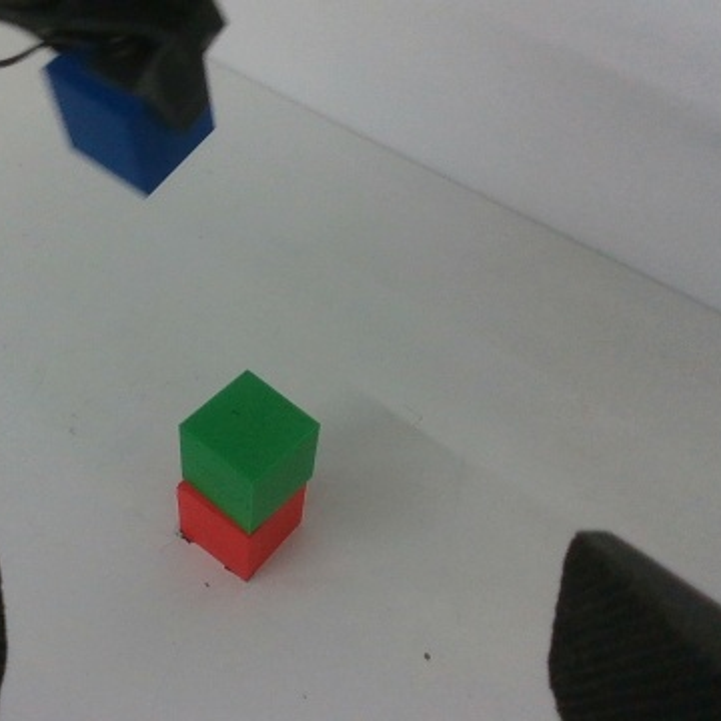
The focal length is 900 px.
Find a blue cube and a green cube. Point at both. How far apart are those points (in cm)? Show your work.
Blue cube: at (117, 131), depth ~ 34.7 cm
Green cube: at (251, 437), depth ~ 43.3 cm
Offset across the image ~ 13.6 cm
Depth offset = 43.3 - 34.7 = 8.6 cm
Straight-line distance = sqrt(offset across the image**2 + depth offset**2) = sqrt(13.6**2 + 8.6**2) = 16.1 cm
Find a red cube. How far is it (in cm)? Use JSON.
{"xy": [241, 549], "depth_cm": 47.7}
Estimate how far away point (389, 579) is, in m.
0.503
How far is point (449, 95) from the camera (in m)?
0.657
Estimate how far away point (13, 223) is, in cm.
65.8
